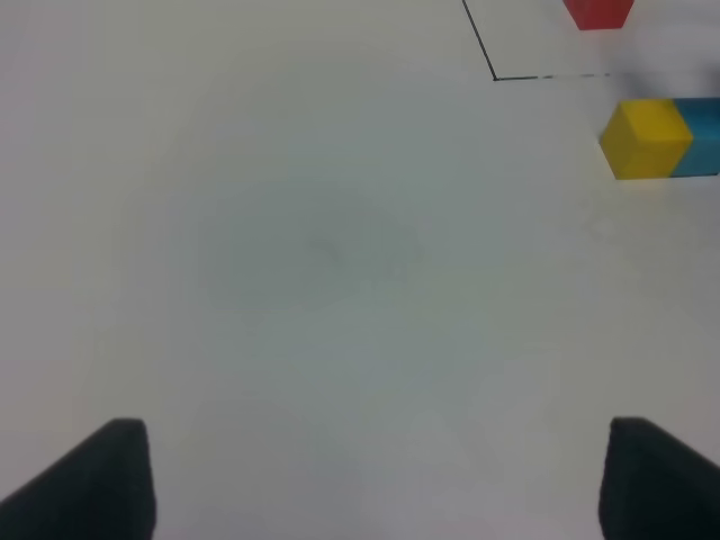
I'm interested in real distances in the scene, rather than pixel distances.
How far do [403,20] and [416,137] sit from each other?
0.454ft

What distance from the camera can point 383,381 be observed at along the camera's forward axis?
35.2cm

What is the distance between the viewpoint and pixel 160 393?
0.338 m

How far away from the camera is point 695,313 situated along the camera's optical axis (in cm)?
39.7

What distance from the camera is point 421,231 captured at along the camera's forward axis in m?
0.417

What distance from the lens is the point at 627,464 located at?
0.347ft

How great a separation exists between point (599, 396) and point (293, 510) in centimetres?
16.7

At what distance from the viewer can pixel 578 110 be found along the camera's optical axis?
0.498 metres

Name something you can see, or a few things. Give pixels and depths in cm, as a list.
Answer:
- counter [315, 249]: 40.2 cm

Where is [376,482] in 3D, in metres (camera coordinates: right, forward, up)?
(0.005, 0.320, -0.097)

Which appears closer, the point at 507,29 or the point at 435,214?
the point at 435,214

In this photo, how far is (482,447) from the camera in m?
0.335

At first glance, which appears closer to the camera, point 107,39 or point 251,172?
point 251,172

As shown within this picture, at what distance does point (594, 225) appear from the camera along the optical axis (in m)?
0.432

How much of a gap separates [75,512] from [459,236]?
0.346 metres

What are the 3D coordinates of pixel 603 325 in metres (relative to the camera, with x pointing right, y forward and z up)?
(0.133, 0.386, -0.029)

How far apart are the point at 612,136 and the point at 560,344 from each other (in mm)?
170

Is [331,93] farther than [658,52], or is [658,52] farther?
[658,52]
